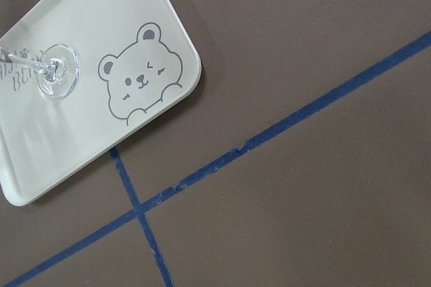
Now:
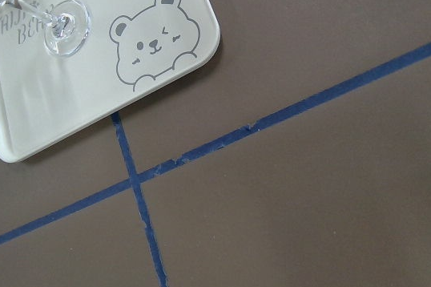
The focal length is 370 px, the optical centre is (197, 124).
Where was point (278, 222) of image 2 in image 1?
[277, 236]
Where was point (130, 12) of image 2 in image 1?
[116, 50]
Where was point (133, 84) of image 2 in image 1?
[126, 119]
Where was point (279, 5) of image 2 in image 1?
[252, 30]
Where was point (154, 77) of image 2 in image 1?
[145, 110]
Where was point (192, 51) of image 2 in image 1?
[177, 82]
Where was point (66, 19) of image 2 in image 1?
[55, 64]
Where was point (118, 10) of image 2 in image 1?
[103, 50]
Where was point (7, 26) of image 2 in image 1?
[2, 75]
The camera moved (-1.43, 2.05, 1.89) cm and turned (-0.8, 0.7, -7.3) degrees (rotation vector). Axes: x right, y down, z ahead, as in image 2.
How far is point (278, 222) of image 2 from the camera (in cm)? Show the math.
In image 1: (277, 236)
Lens distortion: small
Without the rotation = (277, 236) rotated by (0.8, -0.7, 7.3) degrees = (258, 239)
Parallax in x = 258 - 278 = -20 px
Pixels from centre = 258 - 197 = 61 px
Depth = (focal length · move right - pixels from centre · move ahead) / parallax = (370 · (-1.43) - 61 · 1.89) / (-20) = (-529.1 - 115.29) / (-20) = -644.39 / (-20) = 32.2 cm
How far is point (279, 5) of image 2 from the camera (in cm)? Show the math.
In image 1: (252, 30)
Lens distortion: small
Without the rotation = (252, 30) rotated by (0.8, -0.7, 7.3) degrees = (259, 32)
Parallax in y = 32 - 5 = 27 px
Pixels from centre = 32 - 124 = -92 px
Depth = (focal length · move down - pixels from centre · move ahead) / parallax = (370 · 2.05 - (-92) · 1.89) / 27 = (758.5 - (-173.88)) / 27 = 932.38 / 27 = 34.5 cm
